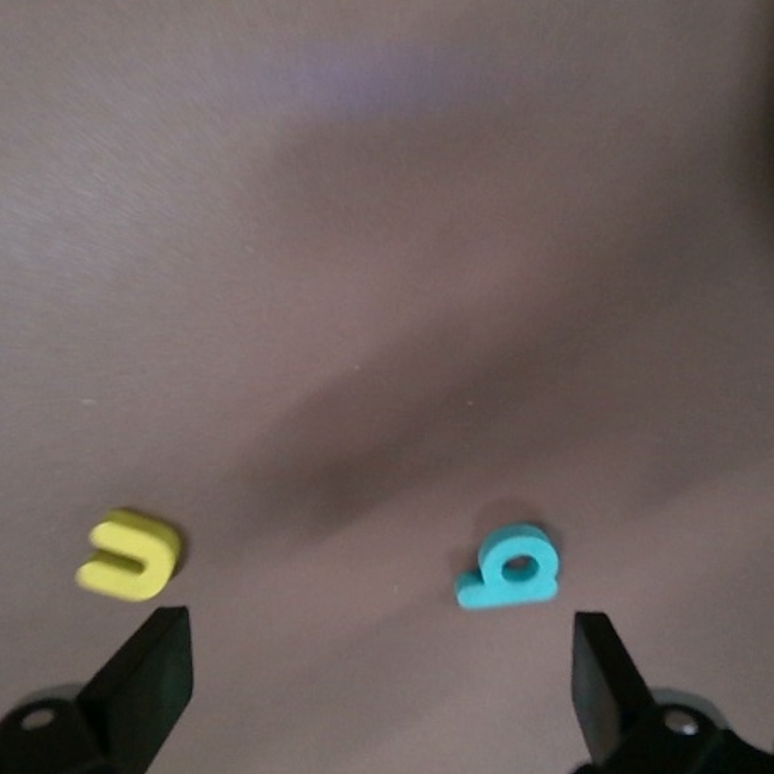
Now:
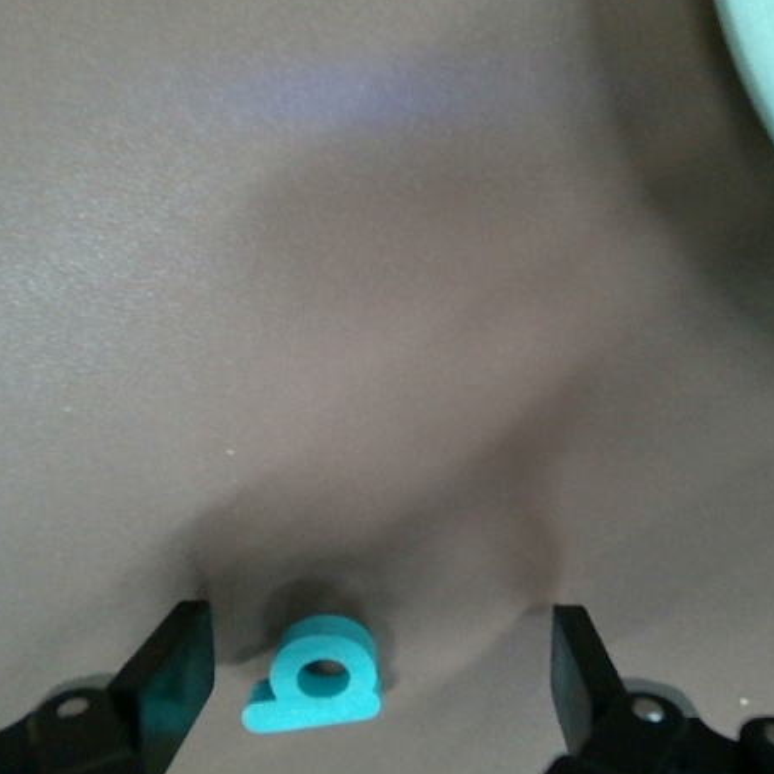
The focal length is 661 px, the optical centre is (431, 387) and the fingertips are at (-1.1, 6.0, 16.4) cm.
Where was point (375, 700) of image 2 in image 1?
[554, 585]
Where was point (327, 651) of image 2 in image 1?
[526, 548]
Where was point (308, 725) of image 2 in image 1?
[505, 602]
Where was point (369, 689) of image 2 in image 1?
[551, 577]
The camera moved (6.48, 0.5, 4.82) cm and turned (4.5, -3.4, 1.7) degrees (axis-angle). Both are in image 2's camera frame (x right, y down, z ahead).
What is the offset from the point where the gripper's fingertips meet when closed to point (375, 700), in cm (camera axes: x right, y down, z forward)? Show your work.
In image 1: (554, 585)
Lens distortion: small
With the camera's turn undone = (554, 585) rotated by (-4.5, 3.4, -1.7) degrees = (606, 642)
Parallax in x = 606 - 375 = 231 px
Pixels from centre = 606 - 431 = 175 px
Depth = (focal length * move right - pixels from centre * move ahead) / parallax = (661 * 6.48 - 175 * 4.82) / 231 = (4283.28 - 843.5) / 231 = 3439.78 / 231 = 14.9 cm
Right of the camera = (x - centre x) * depth / focal length = (375 - 431) * 14.9 / 661 = -1.3 cm
Down from the camera = (y - centre y) * depth / focal length = (700 - 387) * 14.9 / 661 = 7.1 cm
Offset = (right, down, depth) - fingertips = (-1.3, 7.1, 14.9) - (-1.1, 6.0, 16.4) = (-0.2, 1.1, -1.5) cm
Would closing now pinch that exact spot? yes
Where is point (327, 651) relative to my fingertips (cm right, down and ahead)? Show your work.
In image 1: (526, 548)
Lens distortion: small
With the camera's turn undone = (526, 548) rotated by (-4.5, 3.4, -1.7) degrees = (575, 603)
Parallax in x = 575 - 327 = 248 px
Pixels from centre = 575 - 431 = 144 px
Depth = (focal length * move right - pixels from centre * move ahead) / parallax = (661 * 6.48 - 144 * 4.82) / 248 = (4283.28 - 694.08) / 248 = 3589.2 / 248 = 14.5 cm
Right of the camera = (x - centre x) * depth / focal length = (327 - 431) * 14.5 / 661 = -2.3 cm
Down from the camera = (y - centre y) * depth / focal length = (651 - 387) * 14.5 / 661 = 5.8 cm
Offset = (right, down, depth) - fingertips = (-2.3, 5.8, 14.5) - (-1.1, 6.0, 16.4) = (-1.2, -0.2, -1.9) cm
Would closing now pinch that exact spot? yes
